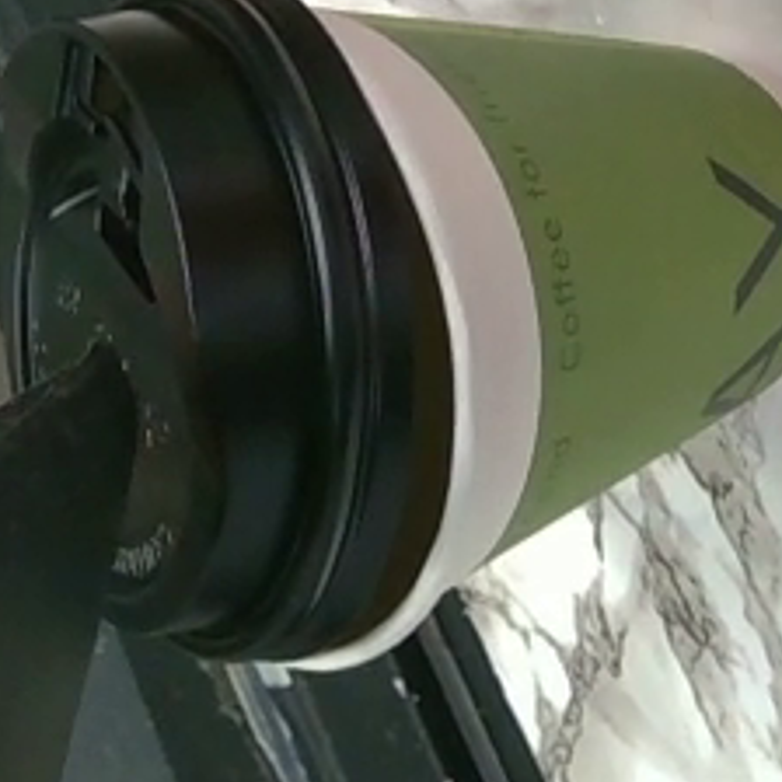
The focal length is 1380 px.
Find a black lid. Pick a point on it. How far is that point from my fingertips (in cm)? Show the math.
Where the fingertips would meet: at (480, 391), depth: about 14.9 cm
Black lid: at (221, 228), depth: about 14.3 cm
Ahead = object depth - fingertip depth = 14.3 - 14.9 = -0.6 cm
Right of the fingertips: about -2.7 cm
Down from the fingertips: about -1.8 cm
Distance = sqrt(ahead^2 + right^2 + down^2) = sqrt((-0.6)^2 + (-2.7)^2 + (-1.8)^2) = 3.3 cm
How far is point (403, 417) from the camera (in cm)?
14.7
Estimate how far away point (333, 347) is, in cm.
14.4
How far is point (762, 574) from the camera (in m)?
0.26
